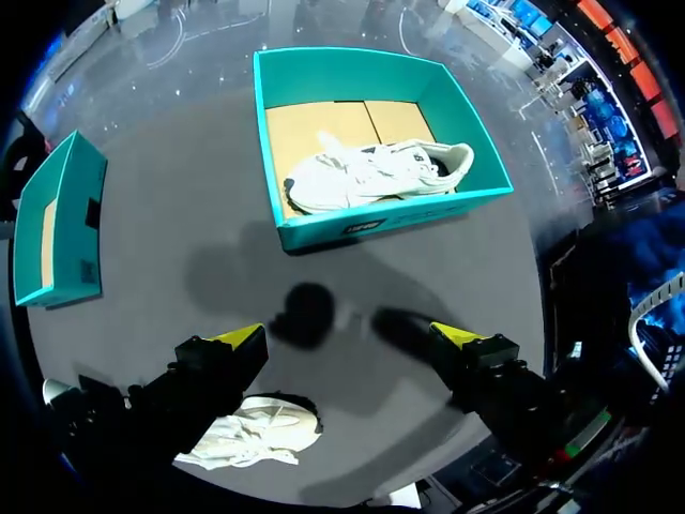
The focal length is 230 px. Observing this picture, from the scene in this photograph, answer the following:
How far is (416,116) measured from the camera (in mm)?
447

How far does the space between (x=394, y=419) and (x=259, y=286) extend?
1.109ft

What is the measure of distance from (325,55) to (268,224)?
0.992 feet

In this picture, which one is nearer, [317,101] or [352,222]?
[352,222]

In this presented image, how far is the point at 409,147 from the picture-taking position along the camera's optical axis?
11.96 inches

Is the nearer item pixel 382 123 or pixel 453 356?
pixel 453 356

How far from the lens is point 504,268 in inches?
17.39

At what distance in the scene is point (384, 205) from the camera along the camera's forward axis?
0.232 meters

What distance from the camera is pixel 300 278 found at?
0.336 meters

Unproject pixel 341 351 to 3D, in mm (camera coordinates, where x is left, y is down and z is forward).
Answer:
(8, 164, 330)

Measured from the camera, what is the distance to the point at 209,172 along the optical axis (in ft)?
1.072

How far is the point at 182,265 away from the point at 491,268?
599mm

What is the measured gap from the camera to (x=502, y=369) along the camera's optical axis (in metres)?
0.061

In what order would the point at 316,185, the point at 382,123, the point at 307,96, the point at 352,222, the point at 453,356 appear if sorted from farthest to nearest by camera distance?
1. the point at 382,123
2. the point at 307,96
3. the point at 316,185
4. the point at 352,222
5. the point at 453,356

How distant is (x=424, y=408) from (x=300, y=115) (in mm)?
614

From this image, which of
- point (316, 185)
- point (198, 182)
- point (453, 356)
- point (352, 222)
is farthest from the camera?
point (198, 182)

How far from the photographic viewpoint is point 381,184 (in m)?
0.297

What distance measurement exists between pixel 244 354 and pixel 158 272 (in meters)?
0.333

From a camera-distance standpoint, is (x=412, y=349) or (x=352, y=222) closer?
(x=352, y=222)

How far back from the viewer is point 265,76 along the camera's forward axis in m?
0.285

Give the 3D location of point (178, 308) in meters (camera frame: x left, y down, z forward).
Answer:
(0.269, 0.098, 0.279)

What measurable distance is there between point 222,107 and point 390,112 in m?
0.359

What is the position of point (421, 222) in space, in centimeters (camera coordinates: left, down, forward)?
(-13.3, -4.5, 39.5)
